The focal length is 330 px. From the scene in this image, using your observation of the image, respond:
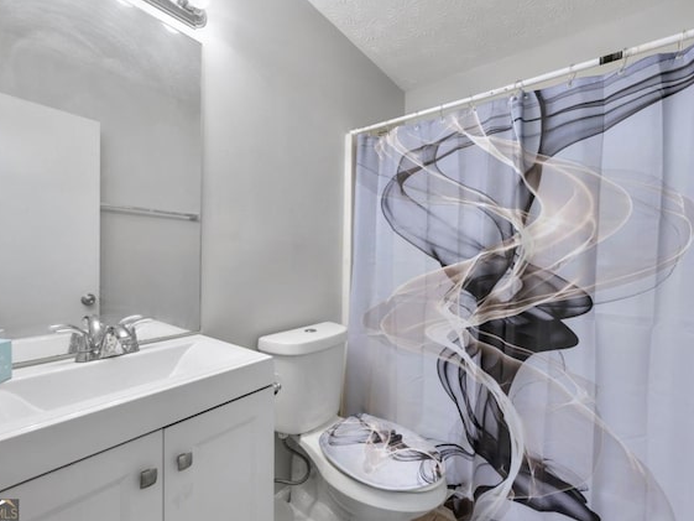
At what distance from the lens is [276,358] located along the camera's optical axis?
1.26 meters

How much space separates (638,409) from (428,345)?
0.72 m

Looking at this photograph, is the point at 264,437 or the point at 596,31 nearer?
the point at 264,437

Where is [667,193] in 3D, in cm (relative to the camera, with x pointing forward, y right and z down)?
(105, 100, -21)

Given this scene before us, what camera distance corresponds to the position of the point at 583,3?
4.70ft

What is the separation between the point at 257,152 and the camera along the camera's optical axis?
1.29m

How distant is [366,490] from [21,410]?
36.7 inches

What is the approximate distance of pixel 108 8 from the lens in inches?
35.9

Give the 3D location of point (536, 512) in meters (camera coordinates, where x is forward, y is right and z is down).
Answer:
(1.26, 0.72, 0.96)

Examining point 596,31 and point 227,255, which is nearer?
point 227,255

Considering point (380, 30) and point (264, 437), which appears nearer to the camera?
point (264, 437)

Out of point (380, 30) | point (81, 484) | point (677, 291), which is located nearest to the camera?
point (81, 484)

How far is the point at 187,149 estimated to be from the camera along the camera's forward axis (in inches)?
42.2

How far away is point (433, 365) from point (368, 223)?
0.75 metres

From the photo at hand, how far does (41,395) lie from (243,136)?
0.98 metres

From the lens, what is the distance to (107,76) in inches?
35.9

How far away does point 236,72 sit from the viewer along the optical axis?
3.96 feet

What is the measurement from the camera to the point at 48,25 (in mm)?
809

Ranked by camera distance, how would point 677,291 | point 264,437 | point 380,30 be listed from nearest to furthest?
1. point 264,437
2. point 677,291
3. point 380,30

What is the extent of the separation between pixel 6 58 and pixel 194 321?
0.82 meters

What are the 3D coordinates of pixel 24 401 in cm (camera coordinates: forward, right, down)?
(67, -69, 30)

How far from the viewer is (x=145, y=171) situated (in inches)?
39.1

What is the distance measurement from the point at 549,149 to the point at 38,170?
5.25 feet
